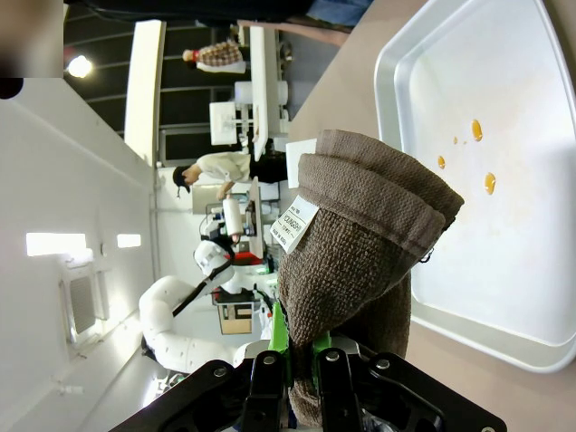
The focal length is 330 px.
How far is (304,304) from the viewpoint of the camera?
111 mm

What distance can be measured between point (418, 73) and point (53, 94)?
9.897 ft

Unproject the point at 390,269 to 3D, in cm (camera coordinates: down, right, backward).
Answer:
(1.8, 3.5, -10.8)

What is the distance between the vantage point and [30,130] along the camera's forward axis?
6.272 ft

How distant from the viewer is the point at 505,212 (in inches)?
9.92

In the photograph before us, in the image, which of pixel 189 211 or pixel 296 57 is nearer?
pixel 296 57

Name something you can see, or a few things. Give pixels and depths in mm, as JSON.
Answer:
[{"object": "brown towel", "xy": [360, 234], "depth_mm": 107}]

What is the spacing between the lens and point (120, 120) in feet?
17.444

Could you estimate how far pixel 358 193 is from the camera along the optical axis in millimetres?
107

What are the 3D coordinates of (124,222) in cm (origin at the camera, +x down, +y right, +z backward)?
(8.0, -223.1, -414.7)

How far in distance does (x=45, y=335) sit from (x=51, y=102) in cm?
190.4

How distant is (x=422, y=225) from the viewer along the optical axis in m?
0.104

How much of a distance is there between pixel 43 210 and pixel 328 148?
110.39 inches

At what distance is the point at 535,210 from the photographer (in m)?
0.216

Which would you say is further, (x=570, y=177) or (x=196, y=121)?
(x=196, y=121)

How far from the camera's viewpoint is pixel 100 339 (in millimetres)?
2891

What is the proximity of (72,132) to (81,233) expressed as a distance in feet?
3.263

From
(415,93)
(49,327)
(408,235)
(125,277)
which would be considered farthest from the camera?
(125,277)
